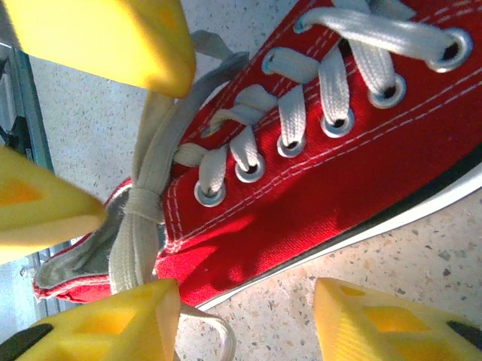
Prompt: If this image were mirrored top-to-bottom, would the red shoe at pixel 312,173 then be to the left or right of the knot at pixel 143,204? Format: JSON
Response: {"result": "right"}

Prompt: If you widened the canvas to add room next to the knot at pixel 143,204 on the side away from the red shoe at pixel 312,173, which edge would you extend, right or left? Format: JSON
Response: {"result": "left"}

